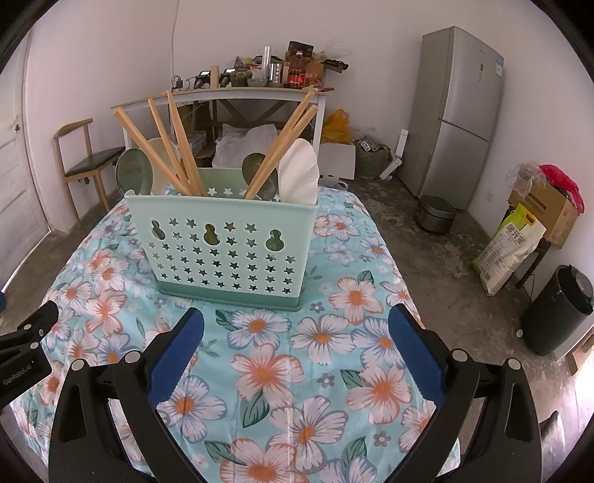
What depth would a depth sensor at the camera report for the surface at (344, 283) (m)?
0.292 m
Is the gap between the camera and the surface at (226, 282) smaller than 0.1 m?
no
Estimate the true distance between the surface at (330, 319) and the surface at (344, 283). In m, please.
0.059 m
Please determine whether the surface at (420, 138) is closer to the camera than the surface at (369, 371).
no
